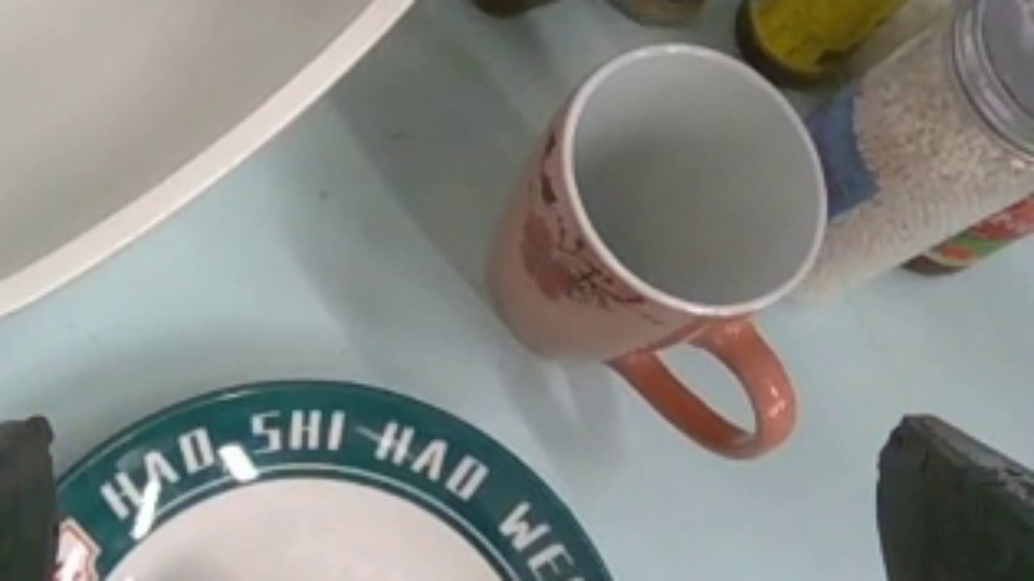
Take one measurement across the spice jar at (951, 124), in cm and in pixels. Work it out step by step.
True size ≈ 5.6 cm
Endpoints: (907, 44), (997, 208)
Size in the image = √((997 - 907)² + (208 - 44)²) = 187 px
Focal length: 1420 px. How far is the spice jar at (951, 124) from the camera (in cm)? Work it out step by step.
Distance = focal length × true size / size in the image = 1420 × 5.6 / 187 = 42.5 cm
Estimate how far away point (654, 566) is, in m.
0.464
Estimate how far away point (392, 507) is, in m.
0.431
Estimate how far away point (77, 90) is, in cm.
45.0
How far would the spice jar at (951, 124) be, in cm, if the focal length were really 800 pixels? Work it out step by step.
Distance = focal length × true size / size in the image = 800 × 5.6 / 187 = 24.0 cm
